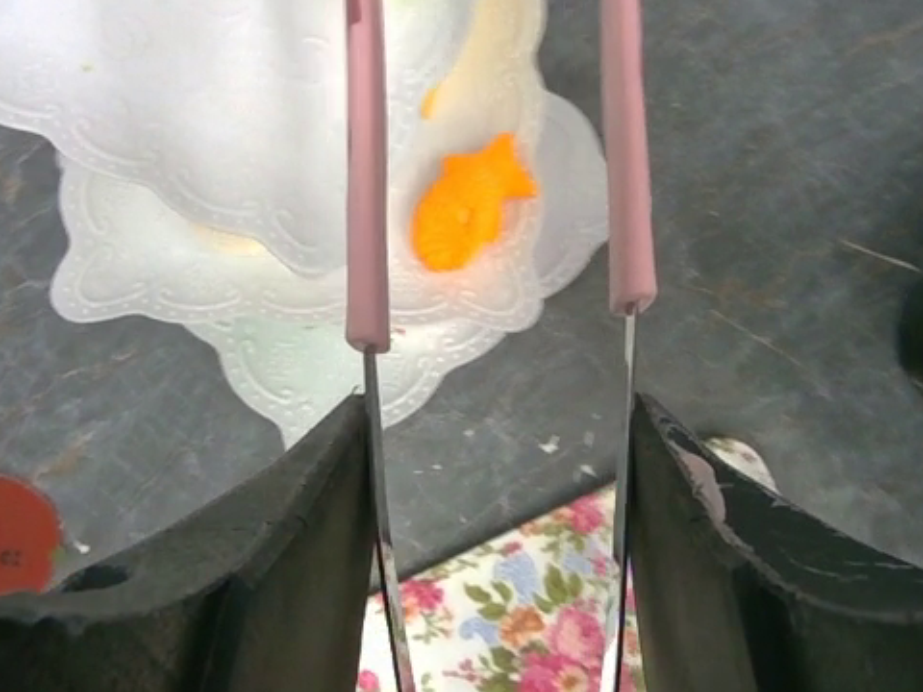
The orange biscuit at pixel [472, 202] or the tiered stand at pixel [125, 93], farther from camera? the orange biscuit
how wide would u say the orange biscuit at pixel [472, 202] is 0.035 m
